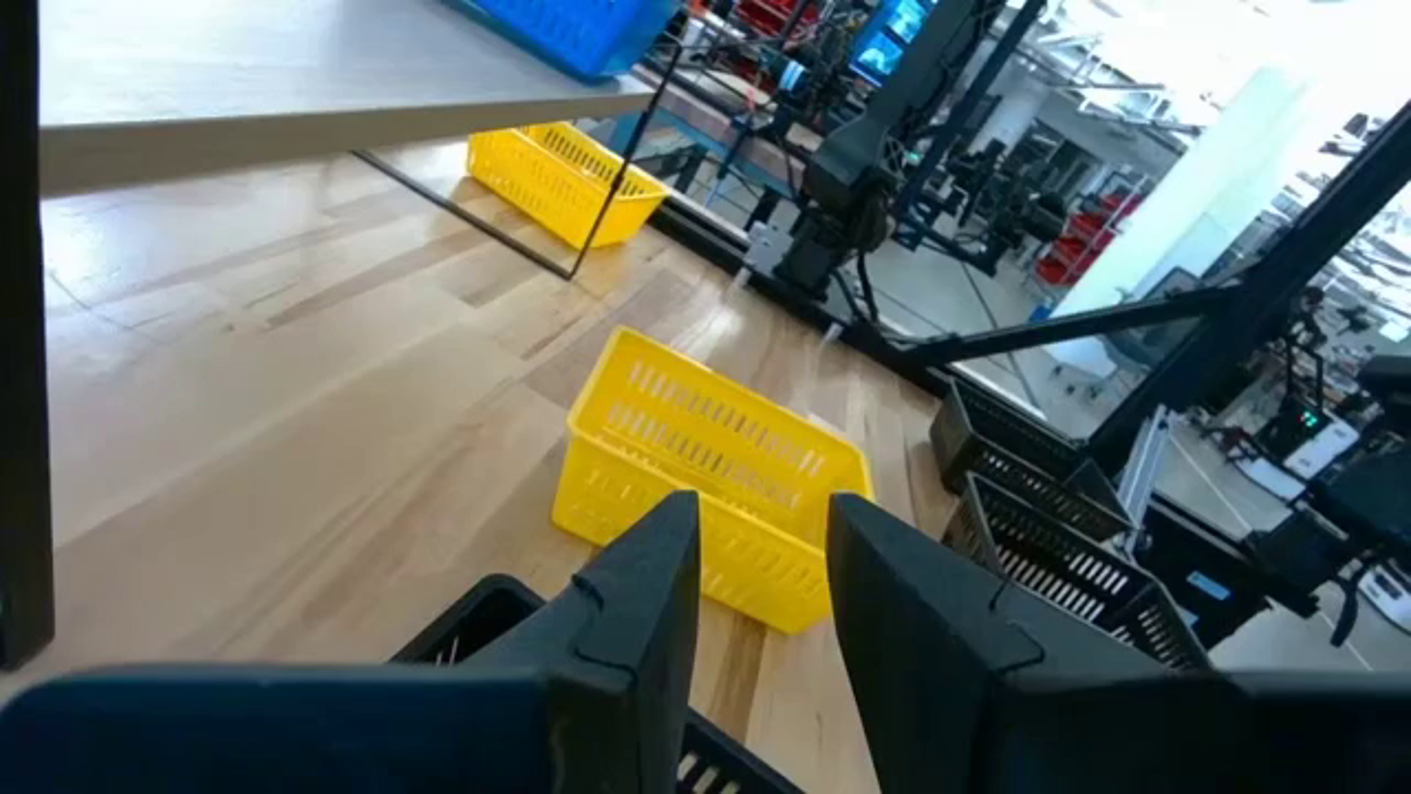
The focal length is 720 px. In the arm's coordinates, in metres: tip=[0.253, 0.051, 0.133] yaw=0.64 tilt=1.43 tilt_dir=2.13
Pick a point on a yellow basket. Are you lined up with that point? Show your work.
Yellow basket: pixel (673, 431)
Spot straight below the gripper: below the picture
Error right in the picture ≈ 0.036 m
Error up in the picture ≈ 0.256 m
Picture right, in the arm's axes = (cos(yaw), sin(yaw)) = (cos(0.64), sin(0.64)) = (0.802, 0.597)
Picture up, in the arm's axes = (-sin(yaw), cos(yaw)) = (-0.597, 0.802)
Move = error right * picture right + error up * picture up = 0.036 * (0.802, 0.597) + 0.256 * (-0.597, 0.802) = (-0.124, 0.227) m
Target = tip + move = (0.253, 0.051) + (-0.124, 0.227) = (0.129, 0.278) m
Length of the move = sqrt((-0.124)^2 + 0.227^2) = 0.259 m
Lined up (within 0.02 m)? 0.259 >= 0.02, so no
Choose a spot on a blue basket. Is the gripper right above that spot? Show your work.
Blue basket: pixel (589, 56)
Spot straight below the gripper: below the picture
Error right in the picture ≈ -0.086 m
Error up in the picture ≈ 0.313 m
Picture right, in the arm's axes = (cos(yaw), sin(yaw)) = (cos(0.64), sin(0.64)) = (0.802, 0.597)
Picture up, in the arm's axes = (-sin(yaw), cos(yaw)) = (-0.597, 0.802)
Move = error right * picture right + error up * picture up = -0.086 * (0.802, 0.597) + 0.313 * (-0.597, 0.802) = (-0.256, 0.200) m
Target = tip + move = (0.253, 0.051) + (-0.256, 0.200) = (-0.003, 0.251) m
Length of the move = sqrt((-0.256)^2 + 0.200^2) = 0.325 m
Lined up (within 0.02 m)? 0.325 >= 0.02, so no
